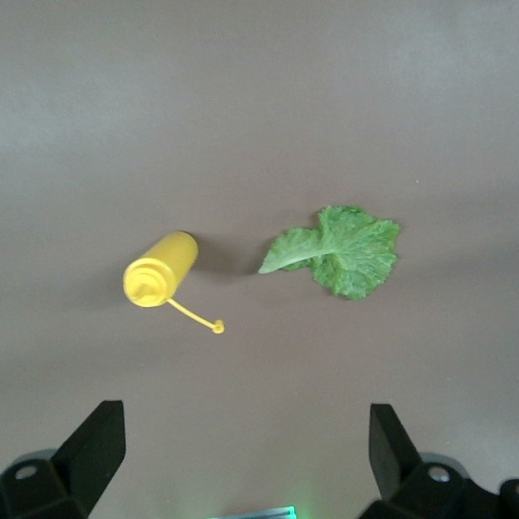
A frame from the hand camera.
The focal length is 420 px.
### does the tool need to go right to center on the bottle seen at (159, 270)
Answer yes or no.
no

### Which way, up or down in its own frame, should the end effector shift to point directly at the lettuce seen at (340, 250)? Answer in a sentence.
In the gripper frame, the vertical direction toward the lettuce seen at (340, 250) is up.

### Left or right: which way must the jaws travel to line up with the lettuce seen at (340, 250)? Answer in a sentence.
For alignment with the lettuce seen at (340, 250), the direction of travel is right.

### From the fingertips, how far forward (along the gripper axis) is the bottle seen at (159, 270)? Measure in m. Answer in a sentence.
The approach depth from the fingertips to the bottle seen at (159, 270) is about 0.222 m.

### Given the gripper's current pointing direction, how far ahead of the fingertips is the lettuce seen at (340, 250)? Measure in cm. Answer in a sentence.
Ignoring sideways offset, the lettuce seen at (340, 250) is ahead of the fingertips along the approach axis by 34.6 cm.

